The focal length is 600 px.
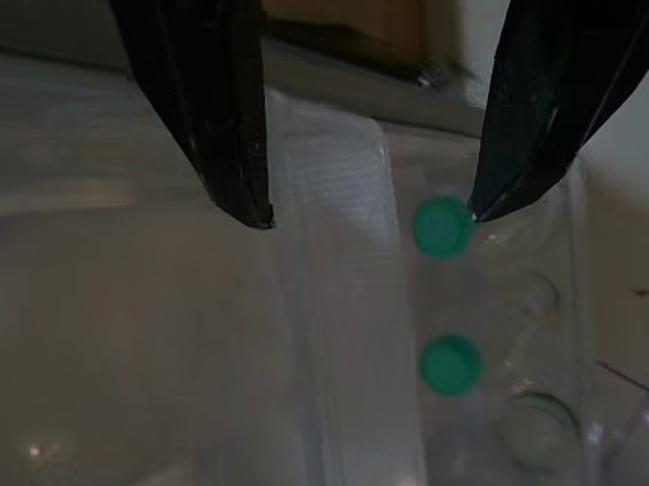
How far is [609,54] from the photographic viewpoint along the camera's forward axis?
7.1 cm

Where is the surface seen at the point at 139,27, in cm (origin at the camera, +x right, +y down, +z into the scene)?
(-2.1, -2.4, 7.0)

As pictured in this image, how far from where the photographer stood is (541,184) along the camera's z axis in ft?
0.306

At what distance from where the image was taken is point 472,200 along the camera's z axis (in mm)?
113

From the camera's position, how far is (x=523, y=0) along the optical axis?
84 millimetres

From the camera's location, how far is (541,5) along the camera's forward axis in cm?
7.9

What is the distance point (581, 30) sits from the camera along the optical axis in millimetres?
70

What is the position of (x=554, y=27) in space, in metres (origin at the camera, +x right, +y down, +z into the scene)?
(0.029, -0.027, 0.076)

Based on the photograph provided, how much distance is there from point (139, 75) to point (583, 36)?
0.174 ft

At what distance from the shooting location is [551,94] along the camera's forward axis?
0.078 m

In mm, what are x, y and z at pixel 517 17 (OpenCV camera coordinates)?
(27, -32, 87)

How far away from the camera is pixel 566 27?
7.3 centimetres

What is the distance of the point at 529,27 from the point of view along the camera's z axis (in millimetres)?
83
